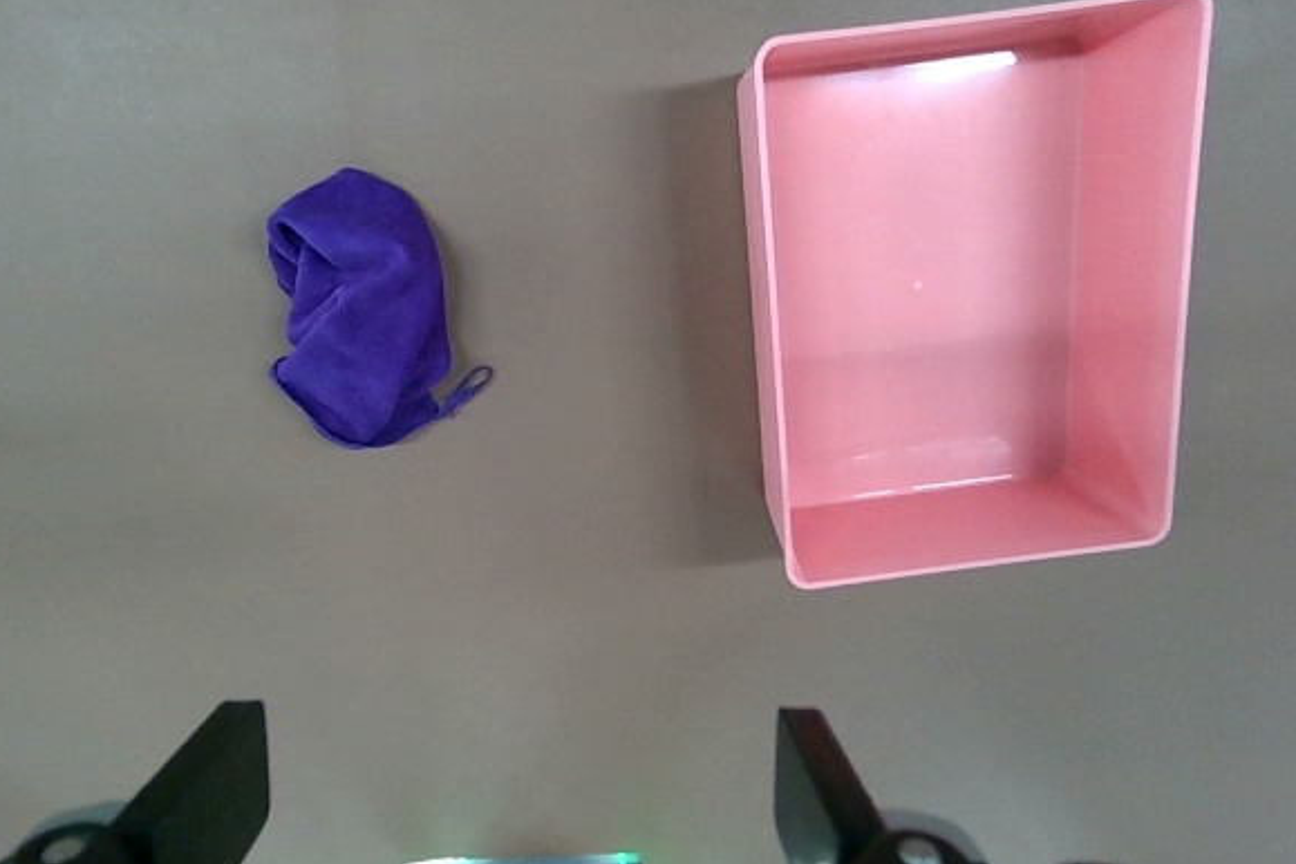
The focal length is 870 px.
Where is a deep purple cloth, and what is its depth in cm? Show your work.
Location: (354, 260)
Opposite edges: (304, 191), (407, 432)
Apparent size = √((407 - 304)² + (432 - 191)²) = 262 px
Actual size ≈ 16.8 cm
Depth = focal length · actual size / apparent size = 870 · 16.8 / 262 = 55.8 cm
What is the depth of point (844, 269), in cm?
57.8
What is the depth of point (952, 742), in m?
0.691
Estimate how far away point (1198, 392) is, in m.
0.610
